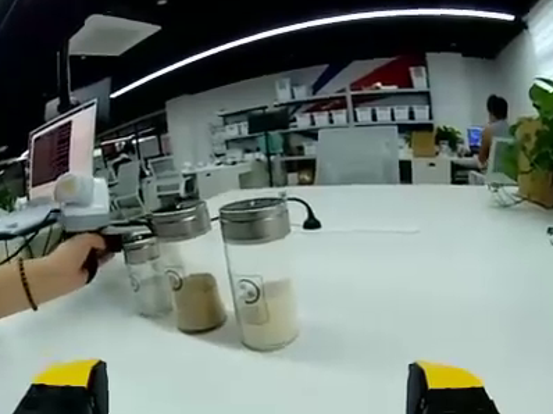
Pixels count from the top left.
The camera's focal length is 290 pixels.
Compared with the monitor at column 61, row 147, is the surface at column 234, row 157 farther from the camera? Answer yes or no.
yes
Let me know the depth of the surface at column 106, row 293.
0.36 metres
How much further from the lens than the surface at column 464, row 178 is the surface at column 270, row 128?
1.50 metres
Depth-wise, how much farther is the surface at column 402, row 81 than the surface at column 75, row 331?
4.17 metres
